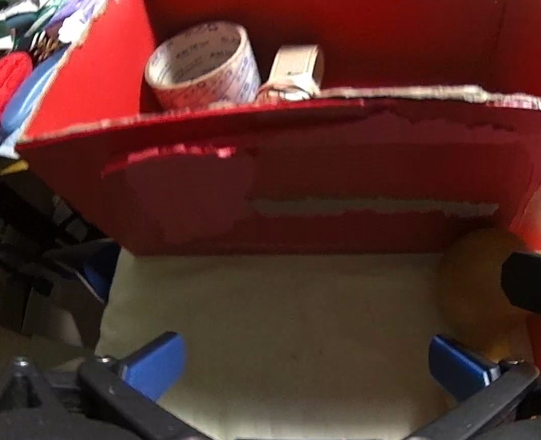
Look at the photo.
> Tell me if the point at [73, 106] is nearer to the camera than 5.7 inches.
no
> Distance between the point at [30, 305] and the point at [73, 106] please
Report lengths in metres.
roughly 0.809 metres
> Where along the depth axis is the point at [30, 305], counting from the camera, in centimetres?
roughly 77.9 centimetres
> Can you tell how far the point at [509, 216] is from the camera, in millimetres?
roughly 163 millimetres
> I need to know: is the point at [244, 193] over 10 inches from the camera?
no
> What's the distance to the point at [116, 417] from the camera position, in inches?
roughly 2.8 inches
